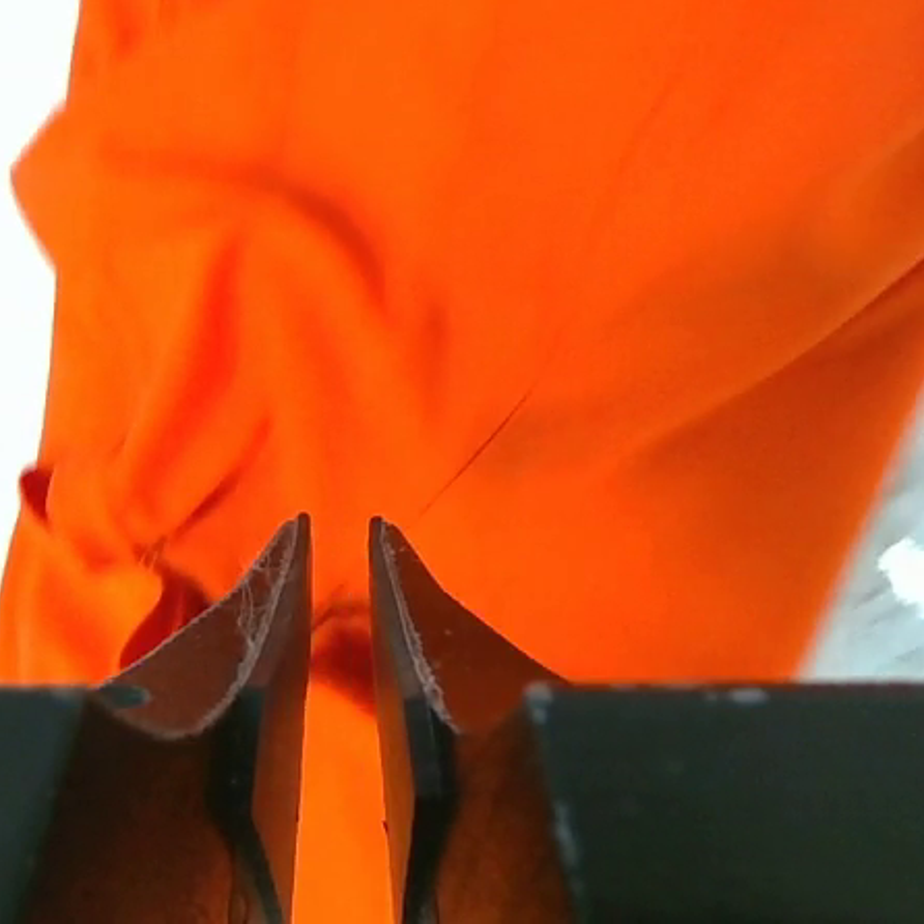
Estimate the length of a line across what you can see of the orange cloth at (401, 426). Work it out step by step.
Physical size ≈ 22.0 cm
Opposite edges: (46, 426), (906, 426)
Size in pixels = 906 - 46 = 860 px
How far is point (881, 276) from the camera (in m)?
0.14
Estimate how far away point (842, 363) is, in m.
0.15
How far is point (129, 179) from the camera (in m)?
0.21
